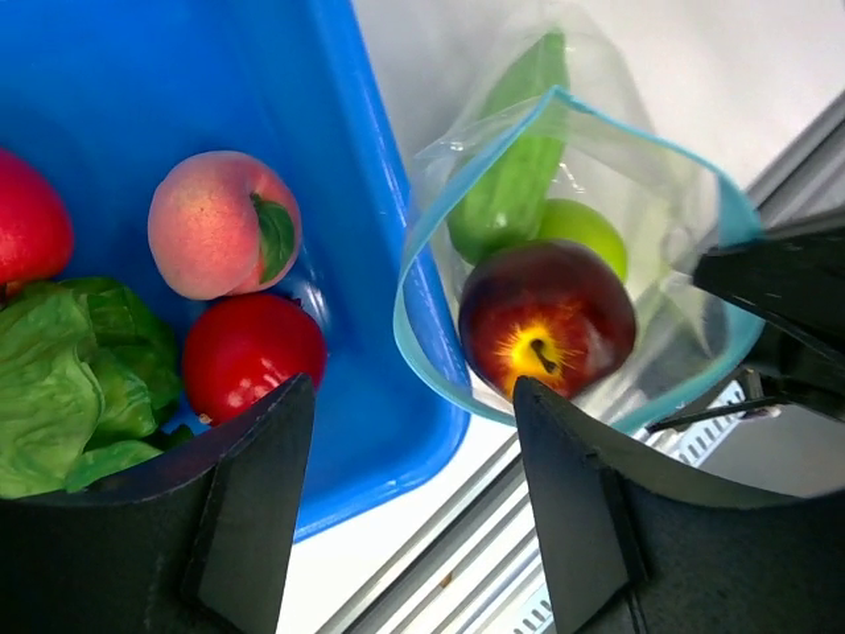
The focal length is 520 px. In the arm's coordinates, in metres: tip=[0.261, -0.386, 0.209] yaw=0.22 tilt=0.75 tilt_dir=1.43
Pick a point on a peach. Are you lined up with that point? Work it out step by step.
Peach: pixel (218, 225)
Spot straight below the gripper: (325, 298)
Gap right in the image: about -0.057 m
Gap up in the image: about 0.046 m
Image right, in the arm's axes = (cos(yaw), sin(yaw)) = (cos(0.22), sin(0.22)) = (0.976, 0.218)
Image up, in the arm's axes = (-sin(yaw), cos(yaw)) = (-0.218, 0.976)
Move = gap right * image right + gap up * image up = -0.057 * (0.976, 0.218) + 0.046 * (-0.218, 0.976) = (-0.066, 0.032) m
New position = tip + move = (0.261, -0.386) + (-0.066, 0.032) = (0.195, -0.354) m
Distance to move = sqrt((-0.066)^2 + 0.032^2) = 0.073 m
Lined up (within 0.02 m)? 0.073 >= 0.02, so no
